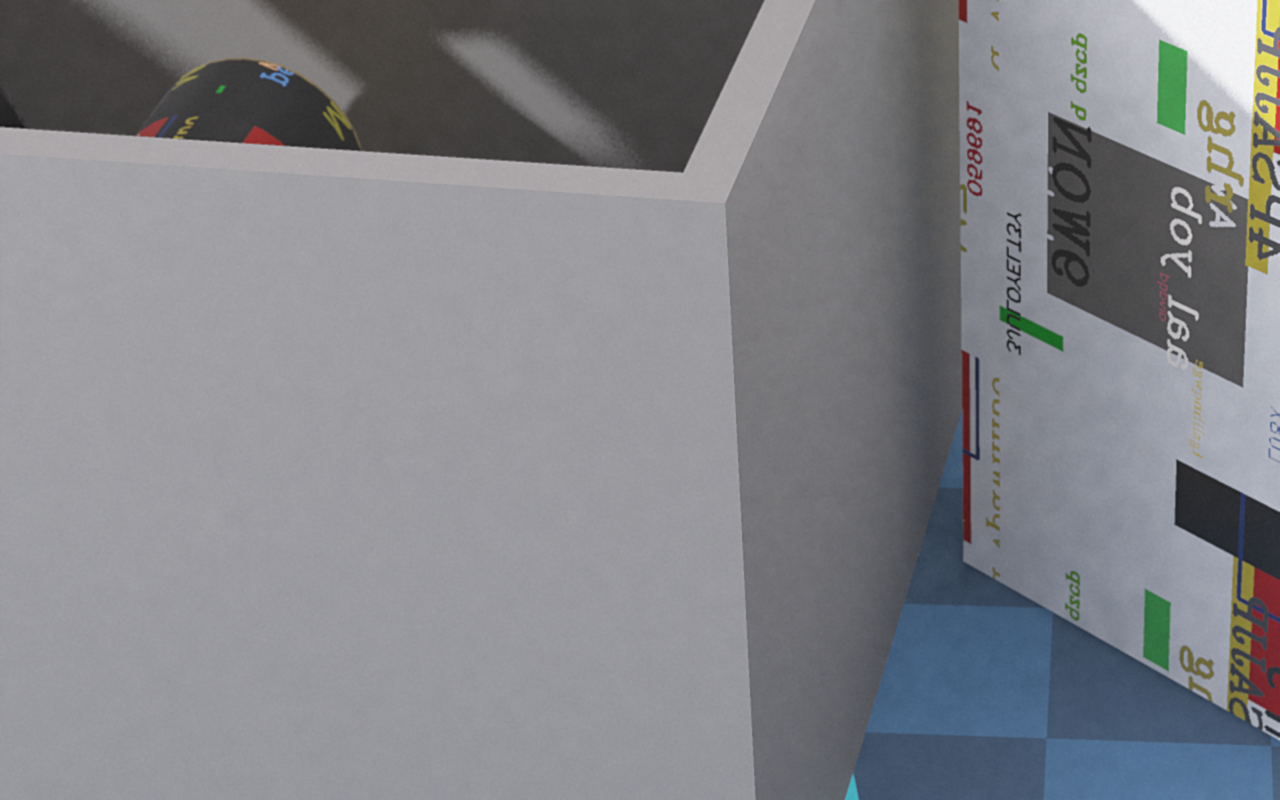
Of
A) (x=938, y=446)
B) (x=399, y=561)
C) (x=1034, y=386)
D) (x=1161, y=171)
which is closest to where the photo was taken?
(x=399, y=561)

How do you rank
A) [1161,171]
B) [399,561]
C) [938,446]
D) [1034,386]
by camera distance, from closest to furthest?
[399,561], [1161,171], [1034,386], [938,446]

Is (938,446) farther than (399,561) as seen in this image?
Yes

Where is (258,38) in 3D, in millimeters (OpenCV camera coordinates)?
(-95, -90, 858)

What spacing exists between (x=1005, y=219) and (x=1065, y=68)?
0.135 feet

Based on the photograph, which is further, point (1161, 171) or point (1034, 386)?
point (1034, 386)

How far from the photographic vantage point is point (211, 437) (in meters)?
0.554

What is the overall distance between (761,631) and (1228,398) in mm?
122

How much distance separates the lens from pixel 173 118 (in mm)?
791

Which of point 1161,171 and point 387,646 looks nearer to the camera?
point 387,646

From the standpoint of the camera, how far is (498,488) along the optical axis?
0.546m

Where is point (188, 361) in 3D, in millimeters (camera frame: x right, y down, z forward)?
(-72, -6, 547)

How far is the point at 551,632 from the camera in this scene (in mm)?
559

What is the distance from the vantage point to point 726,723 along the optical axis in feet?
1.840

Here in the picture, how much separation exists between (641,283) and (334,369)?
0.180ft

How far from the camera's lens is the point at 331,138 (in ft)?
2.643

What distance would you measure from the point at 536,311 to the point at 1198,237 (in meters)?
0.155

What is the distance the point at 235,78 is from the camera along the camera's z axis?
2.638 ft

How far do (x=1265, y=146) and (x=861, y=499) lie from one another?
0.103 m

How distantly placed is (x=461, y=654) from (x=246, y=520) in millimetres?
42

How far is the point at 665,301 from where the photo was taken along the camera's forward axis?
520 millimetres

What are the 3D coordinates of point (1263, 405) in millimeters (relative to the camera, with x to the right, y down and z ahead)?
(114, 1, 630)

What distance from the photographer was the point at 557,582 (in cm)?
55.4
